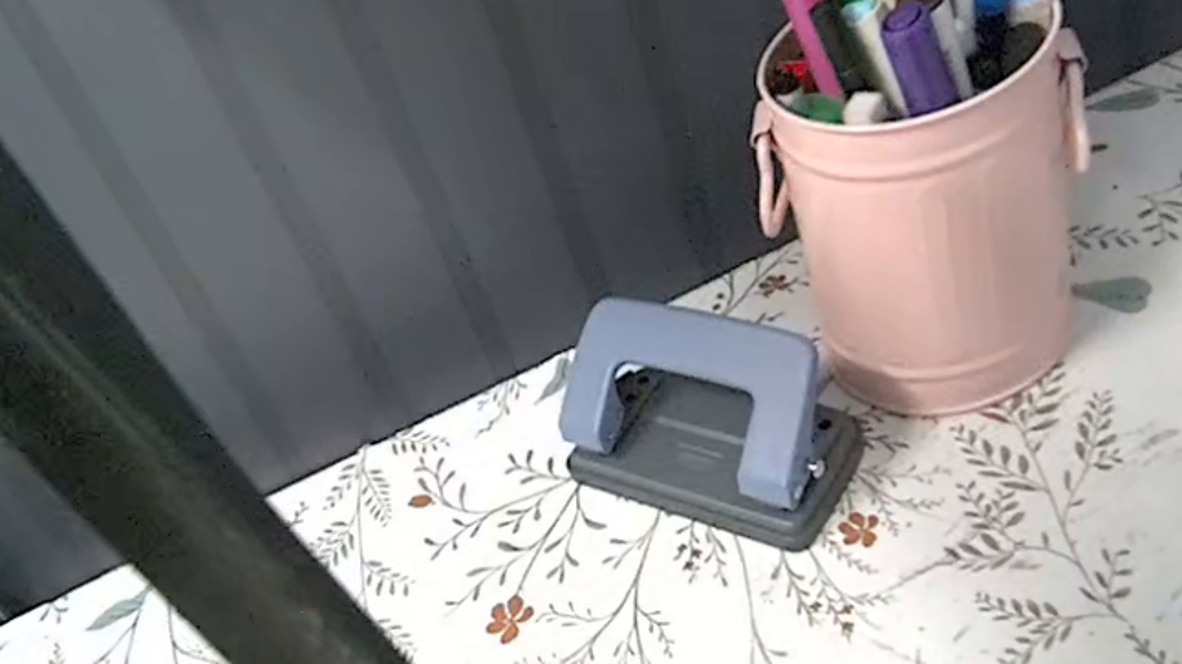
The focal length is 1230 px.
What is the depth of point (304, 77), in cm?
50.8
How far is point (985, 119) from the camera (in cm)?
36.7
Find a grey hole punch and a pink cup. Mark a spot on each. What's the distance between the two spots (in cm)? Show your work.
Grey hole punch: at (705, 430), depth ≈ 45.4 cm
Pink cup: at (924, 202), depth ≈ 38.4 cm
Gap in the image plane ≈ 8.9 cm
Depth gap = 45.4 − 38.4 = 7.0 cm
Distance = √(gap in the image plane² + depth gap²) = √(8.9² + 7.0²) = 11.3 cm
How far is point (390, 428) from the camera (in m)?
0.606
